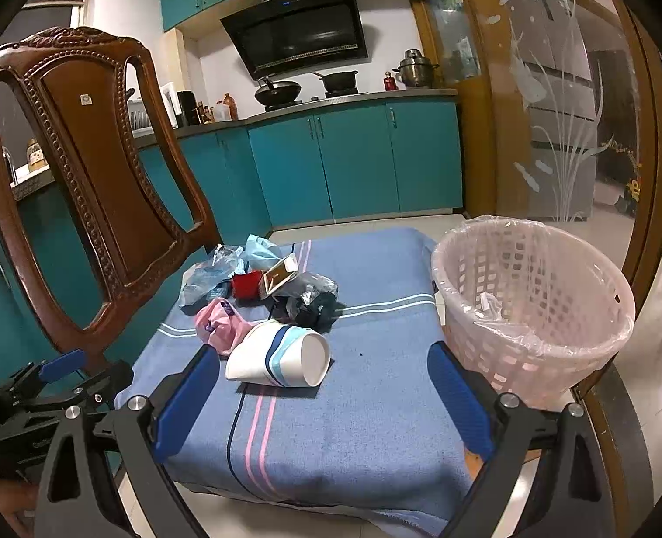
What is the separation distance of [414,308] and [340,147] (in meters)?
1.376

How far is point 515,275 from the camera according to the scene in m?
0.375

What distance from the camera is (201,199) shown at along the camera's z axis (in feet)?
1.652

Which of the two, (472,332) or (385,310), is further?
(385,310)

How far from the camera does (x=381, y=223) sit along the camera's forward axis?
1612mm

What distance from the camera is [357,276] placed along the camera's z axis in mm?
392

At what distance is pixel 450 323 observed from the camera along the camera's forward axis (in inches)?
10.96

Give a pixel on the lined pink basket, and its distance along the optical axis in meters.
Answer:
[535,303], 0.359 meters

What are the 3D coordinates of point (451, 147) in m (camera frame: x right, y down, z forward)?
(0.710, -0.718, 1.358)

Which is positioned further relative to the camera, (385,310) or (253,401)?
(385,310)

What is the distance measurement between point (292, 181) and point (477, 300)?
1.428 meters

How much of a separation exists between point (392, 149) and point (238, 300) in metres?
1.358

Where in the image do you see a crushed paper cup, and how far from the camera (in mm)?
[279,357], 226 mm

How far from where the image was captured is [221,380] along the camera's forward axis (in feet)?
0.864

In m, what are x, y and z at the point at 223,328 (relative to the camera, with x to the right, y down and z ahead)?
(-0.121, 0.066, 0.281)

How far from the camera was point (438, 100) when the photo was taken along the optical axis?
122.3 centimetres

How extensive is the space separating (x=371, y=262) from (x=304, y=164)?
4.274 feet

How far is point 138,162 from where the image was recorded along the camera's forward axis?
347 mm

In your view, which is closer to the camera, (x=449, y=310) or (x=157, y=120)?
(x=449, y=310)

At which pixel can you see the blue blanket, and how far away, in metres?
(364, 425), 0.195 metres
